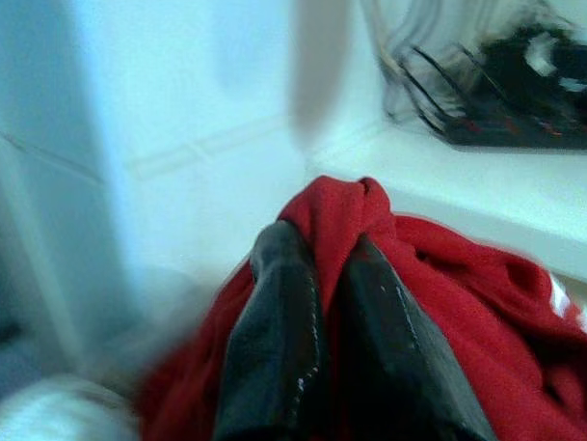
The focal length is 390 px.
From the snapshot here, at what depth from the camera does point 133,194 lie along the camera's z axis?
24.8cm

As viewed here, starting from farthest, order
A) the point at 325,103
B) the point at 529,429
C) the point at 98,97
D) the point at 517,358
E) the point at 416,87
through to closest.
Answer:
the point at 416,87, the point at 325,103, the point at 98,97, the point at 517,358, the point at 529,429

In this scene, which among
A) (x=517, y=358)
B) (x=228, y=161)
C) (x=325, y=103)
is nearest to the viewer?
(x=517, y=358)

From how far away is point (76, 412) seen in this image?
215 mm

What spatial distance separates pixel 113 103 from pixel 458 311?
0.20m

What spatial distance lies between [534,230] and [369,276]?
1.064ft

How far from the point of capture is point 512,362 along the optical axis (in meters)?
0.10

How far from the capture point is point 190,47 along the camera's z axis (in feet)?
0.79

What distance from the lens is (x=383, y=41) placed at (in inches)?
17.35

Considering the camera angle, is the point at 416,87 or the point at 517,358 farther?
the point at 416,87

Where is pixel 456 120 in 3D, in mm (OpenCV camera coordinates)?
(206, -127, 494)

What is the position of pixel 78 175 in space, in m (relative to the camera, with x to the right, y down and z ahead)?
(-0.132, -0.028, 0.234)

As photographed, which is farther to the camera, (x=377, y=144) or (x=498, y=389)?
(x=377, y=144)

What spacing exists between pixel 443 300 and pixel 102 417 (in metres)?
0.21

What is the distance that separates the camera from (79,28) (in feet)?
0.62

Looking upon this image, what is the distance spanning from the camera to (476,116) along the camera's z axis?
484 millimetres

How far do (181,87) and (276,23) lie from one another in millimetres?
101

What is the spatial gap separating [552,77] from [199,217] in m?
0.47

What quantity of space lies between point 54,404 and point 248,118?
0.754ft

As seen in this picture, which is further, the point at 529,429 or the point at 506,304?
the point at 506,304

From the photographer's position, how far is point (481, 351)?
0.311 ft

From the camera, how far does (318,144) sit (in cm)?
41.3

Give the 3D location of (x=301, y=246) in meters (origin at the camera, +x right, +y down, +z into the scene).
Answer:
(0.001, 0.005, 0.076)
